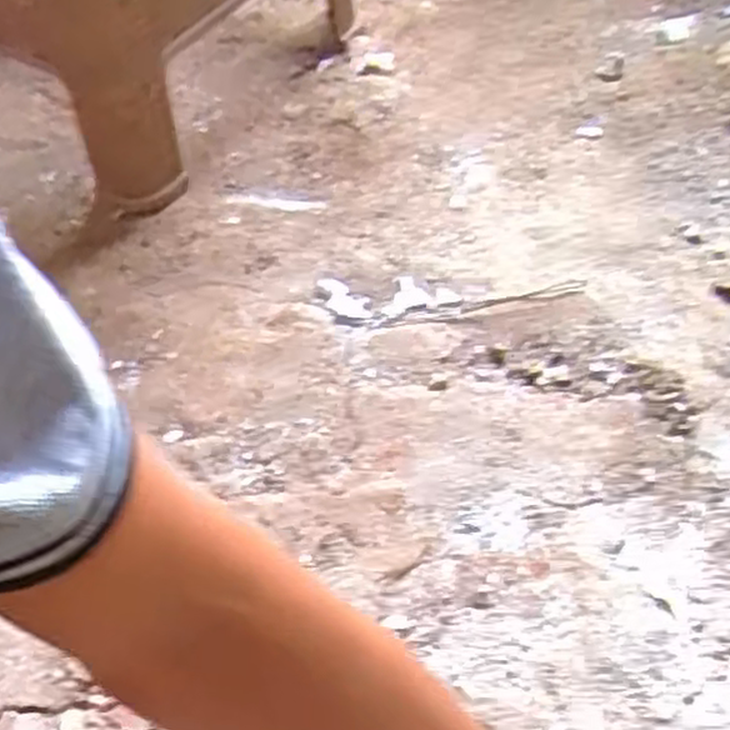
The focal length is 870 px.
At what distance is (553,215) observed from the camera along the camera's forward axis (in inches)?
33.22

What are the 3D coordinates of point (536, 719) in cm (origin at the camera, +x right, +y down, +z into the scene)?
(11.0, 22.6, 53.7)

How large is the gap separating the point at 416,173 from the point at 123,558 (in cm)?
69.1

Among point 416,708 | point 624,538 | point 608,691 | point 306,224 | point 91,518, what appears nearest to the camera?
point 91,518

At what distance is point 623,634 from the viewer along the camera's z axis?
1.921ft

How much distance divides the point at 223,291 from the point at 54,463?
0.555 m

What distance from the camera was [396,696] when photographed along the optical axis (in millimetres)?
291

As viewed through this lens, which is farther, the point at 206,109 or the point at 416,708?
the point at 206,109

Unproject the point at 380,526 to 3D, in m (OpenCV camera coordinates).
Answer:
(0.011, 0.117, 0.618)

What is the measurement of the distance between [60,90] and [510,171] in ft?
1.372

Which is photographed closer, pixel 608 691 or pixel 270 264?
pixel 608 691

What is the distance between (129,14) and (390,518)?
1.461 ft

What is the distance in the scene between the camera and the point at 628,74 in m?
0.990

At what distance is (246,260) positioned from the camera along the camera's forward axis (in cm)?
78.3

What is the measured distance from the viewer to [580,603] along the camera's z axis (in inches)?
23.36

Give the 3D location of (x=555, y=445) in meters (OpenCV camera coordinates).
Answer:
(0.145, 0.064, 0.675)

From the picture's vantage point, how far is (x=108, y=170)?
2.640 ft

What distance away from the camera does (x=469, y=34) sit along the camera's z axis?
3.343 feet

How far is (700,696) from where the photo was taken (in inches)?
22.21

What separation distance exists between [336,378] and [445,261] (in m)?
0.162

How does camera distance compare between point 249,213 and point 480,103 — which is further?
point 480,103

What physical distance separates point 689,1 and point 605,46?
154 millimetres

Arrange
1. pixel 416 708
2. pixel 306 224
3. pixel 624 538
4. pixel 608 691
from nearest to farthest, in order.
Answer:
pixel 416 708 < pixel 608 691 < pixel 624 538 < pixel 306 224
